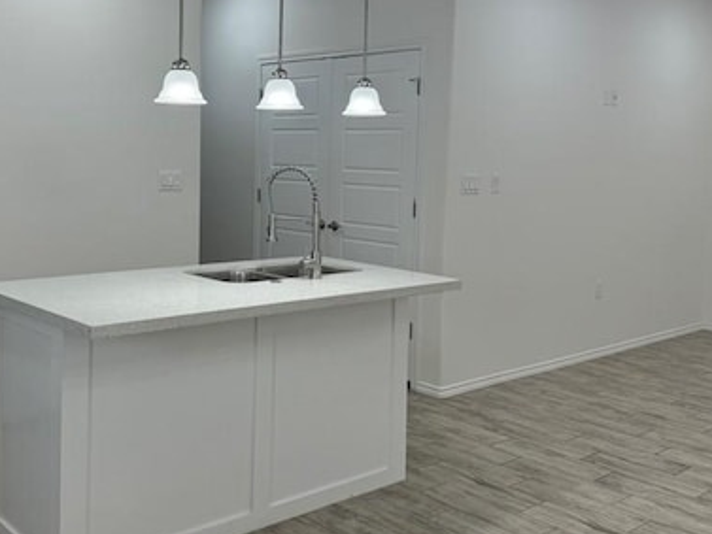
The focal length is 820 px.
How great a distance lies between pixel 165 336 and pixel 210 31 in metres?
4.35

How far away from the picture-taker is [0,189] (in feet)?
13.3

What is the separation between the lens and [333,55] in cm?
543

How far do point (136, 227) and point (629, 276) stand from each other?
12.3 feet

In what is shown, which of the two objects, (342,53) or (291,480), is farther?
(342,53)

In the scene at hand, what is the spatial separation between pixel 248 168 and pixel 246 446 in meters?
3.55

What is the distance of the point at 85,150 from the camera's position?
435cm

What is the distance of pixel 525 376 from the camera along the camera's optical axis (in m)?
5.55

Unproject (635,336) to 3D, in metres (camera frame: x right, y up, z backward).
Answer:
(2.11, -0.52, -6.52)

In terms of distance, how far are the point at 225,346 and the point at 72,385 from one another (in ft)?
1.95

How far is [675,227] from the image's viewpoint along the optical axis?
681 cm

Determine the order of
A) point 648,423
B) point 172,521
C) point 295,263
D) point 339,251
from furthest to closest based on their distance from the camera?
point 339,251, point 648,423, point 295,263, point 172,521

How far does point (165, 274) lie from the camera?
3.35m

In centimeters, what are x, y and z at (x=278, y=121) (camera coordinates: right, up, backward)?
(-57, 107, -599)

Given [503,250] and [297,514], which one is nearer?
[297,514]

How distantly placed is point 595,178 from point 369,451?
10.5 ft

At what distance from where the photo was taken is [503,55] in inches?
200

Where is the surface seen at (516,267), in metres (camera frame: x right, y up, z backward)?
(1.02, 0.01, -5.37)

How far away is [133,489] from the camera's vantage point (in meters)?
2.78

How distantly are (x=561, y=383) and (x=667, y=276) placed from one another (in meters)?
1.93

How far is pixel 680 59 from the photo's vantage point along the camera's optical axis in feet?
21.5

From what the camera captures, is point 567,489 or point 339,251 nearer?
point 567,489

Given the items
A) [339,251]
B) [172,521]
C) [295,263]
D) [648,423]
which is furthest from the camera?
[339,251]
